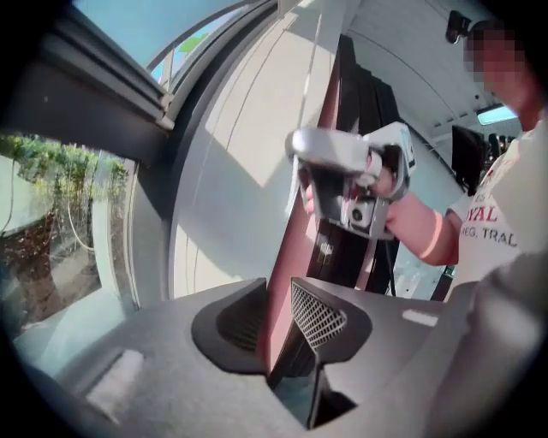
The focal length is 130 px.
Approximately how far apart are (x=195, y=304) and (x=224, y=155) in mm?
260

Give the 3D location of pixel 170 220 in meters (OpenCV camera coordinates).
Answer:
(-0.238, 0.006, 0.251)

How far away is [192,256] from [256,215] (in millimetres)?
182

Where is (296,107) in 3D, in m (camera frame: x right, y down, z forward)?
(0.048, -0.238, 0.226)

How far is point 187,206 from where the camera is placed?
25.2cm

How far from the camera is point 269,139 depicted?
23.6 cm

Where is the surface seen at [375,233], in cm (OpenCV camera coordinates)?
(13.2, 2.1, 14.3)

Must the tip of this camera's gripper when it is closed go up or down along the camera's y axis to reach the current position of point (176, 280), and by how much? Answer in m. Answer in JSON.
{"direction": "down", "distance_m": 0.110}

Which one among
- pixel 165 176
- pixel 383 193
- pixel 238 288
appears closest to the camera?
pixel 238 288

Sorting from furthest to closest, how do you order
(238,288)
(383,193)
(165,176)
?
(165,176), (383,193), (238,288)

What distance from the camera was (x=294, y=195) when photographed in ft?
0.80

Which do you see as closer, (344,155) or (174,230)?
(344,155)

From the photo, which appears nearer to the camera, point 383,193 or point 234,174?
point 383,193

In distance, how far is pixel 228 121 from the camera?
232mm

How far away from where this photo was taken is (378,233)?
14.4 centimetres

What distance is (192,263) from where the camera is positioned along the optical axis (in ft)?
0.87

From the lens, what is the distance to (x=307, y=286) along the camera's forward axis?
0.09 meters

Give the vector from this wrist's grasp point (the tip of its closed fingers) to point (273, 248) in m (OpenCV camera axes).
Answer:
(-0.010, 0.009, 0.146)

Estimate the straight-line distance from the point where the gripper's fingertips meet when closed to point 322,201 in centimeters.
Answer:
10.9

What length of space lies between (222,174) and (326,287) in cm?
25.7

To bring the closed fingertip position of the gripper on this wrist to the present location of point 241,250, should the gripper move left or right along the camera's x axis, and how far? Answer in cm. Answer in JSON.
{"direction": "left", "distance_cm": 7.5}

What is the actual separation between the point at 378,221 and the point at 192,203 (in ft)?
1.09

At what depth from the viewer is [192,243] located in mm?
259

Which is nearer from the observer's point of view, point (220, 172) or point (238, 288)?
point (238, 288)

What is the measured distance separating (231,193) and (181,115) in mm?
209

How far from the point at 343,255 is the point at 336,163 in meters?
0.40

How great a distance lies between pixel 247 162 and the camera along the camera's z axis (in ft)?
0.79
